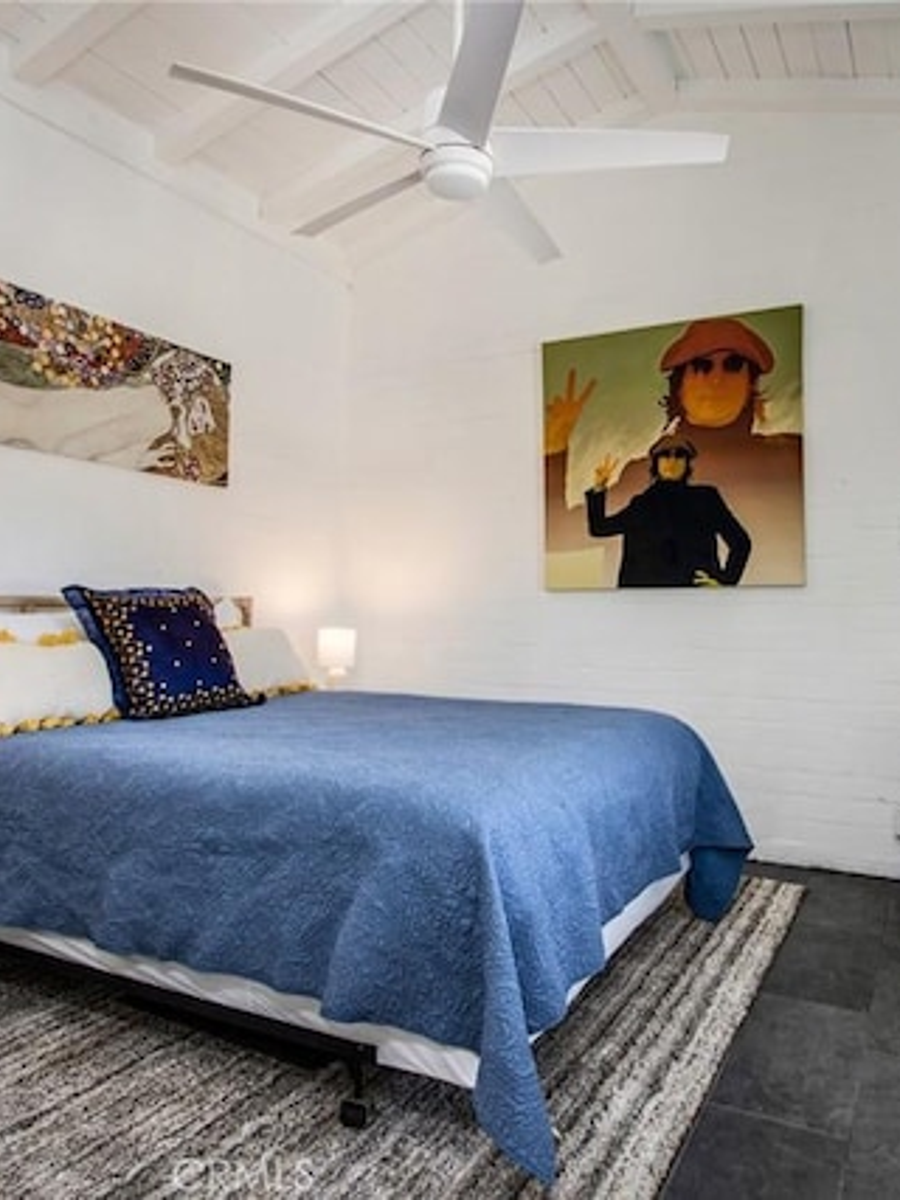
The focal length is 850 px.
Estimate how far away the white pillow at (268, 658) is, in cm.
353.8
